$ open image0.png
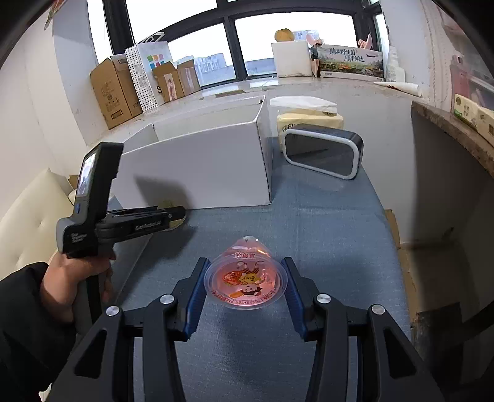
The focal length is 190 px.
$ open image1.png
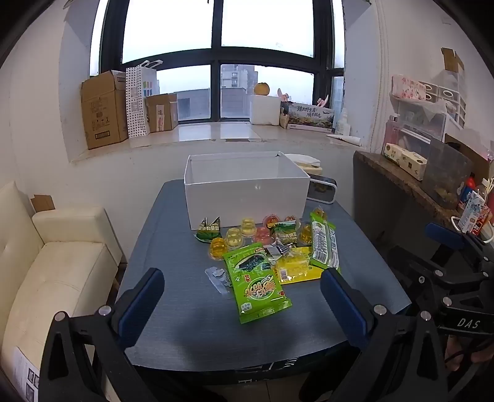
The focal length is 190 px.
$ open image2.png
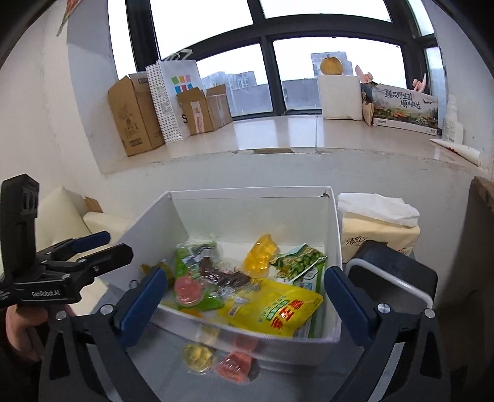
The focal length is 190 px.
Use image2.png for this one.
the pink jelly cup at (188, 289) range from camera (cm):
25
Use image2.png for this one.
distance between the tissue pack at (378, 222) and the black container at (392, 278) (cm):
9
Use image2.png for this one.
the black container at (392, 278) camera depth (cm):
16
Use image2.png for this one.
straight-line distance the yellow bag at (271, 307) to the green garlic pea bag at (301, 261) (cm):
8
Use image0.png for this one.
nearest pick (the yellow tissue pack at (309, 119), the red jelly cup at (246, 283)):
red jelly cup
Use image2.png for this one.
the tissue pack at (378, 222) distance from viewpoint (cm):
21
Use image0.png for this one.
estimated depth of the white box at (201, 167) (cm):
23
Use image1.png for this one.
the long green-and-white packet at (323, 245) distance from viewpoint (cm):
35
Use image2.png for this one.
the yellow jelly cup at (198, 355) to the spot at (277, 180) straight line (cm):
38
